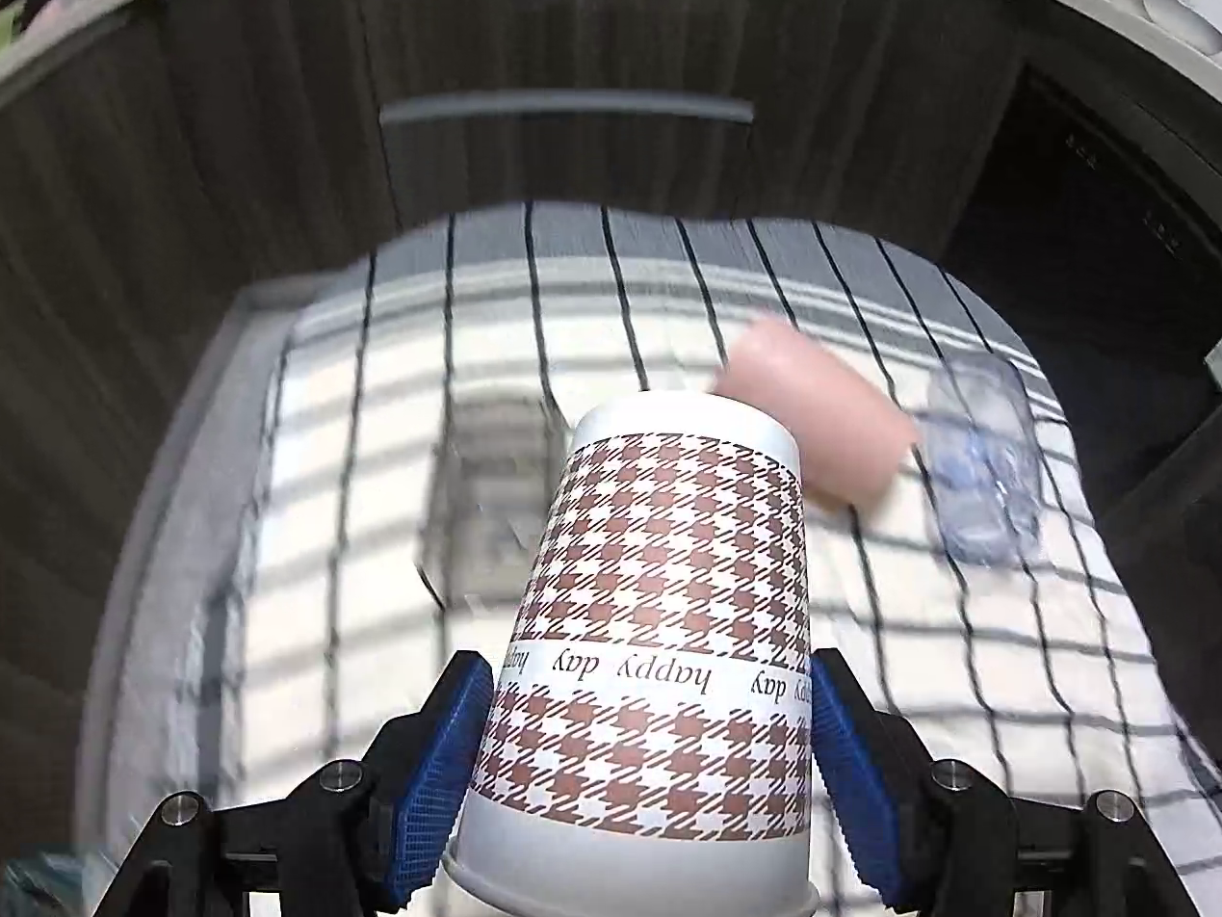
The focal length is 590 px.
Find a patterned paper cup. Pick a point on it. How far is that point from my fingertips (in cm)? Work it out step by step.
Where the fingertips would meet: at (644, 664), depth ≈ 13.1 cm
Patterned paper cup: at (638, 801), depth ≈ 7.6 cm
Forward = object depth − fingertip depth = 7.6 − 13.1 = -5.5 cm
Right of the fingertips ≈ -0.1 cm
Down from the fingertips ≈ 0.6 cm
Total distance = √(forward² + right² + down²) = √((-5.5)² + (-0.1)² + 0.6²) = 5.5 cm
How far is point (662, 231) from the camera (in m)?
0.451
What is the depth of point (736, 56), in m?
0.679
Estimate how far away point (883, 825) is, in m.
0.068
